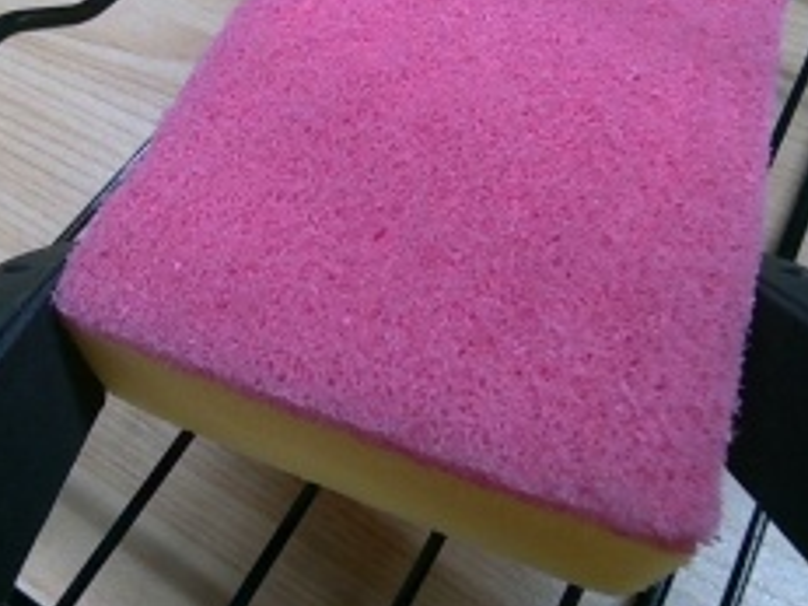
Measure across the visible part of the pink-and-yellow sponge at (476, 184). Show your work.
Actual span ≈ 6.6 cm
Edges: (154, 134), (762, 229)
Span in the image = √((762 - 154)² + (229 - 134)²) = 615 px
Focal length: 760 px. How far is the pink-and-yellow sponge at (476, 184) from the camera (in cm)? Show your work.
Distance = focal length · actual span / span in the image = 760 · 6.6 / 615 = 8.2 cm
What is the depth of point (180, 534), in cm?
13.0
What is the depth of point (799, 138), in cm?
17.4
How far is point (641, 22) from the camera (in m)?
0.093
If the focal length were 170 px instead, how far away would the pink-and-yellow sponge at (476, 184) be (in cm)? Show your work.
Distance = focal length · actual span / span in the image = 170 · 6.6 / 615 = 1.8 cm
